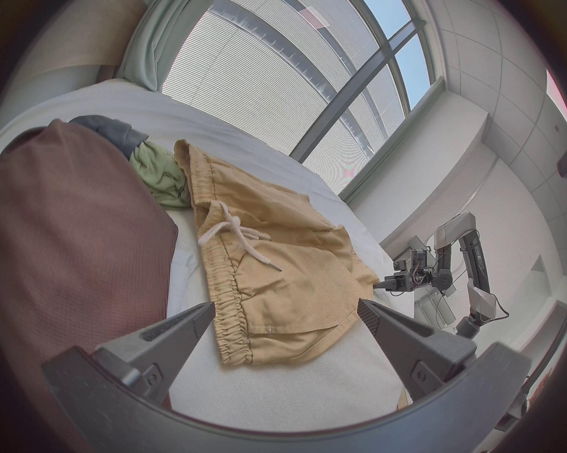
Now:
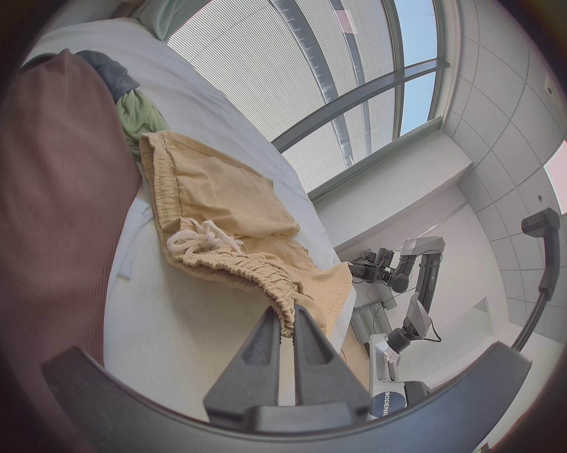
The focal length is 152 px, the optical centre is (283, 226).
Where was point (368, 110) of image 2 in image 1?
[370, 95]
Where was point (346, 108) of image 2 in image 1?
[349, 101]
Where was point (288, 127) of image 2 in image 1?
[300, 137]
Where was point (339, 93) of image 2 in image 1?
[337, 88]
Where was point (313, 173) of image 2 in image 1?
[337, 174]
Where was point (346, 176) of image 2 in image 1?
[371, 167]
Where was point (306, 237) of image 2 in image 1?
[351, 241]
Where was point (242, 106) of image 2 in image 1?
[251, 131]
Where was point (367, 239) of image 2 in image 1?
[409, 227]
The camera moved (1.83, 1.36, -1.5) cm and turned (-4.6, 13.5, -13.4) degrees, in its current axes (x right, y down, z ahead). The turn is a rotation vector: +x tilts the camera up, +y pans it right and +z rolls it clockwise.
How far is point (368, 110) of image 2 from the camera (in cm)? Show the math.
Same point in image 1: (370, 95)
Lens distortion: too large to triangulate
Depth ≈ 131.7 cm
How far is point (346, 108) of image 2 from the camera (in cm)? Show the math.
Same point in image 1: (349, 101)
Lens distortion: too large to triangulate
Depth ≈ 117.6 cm
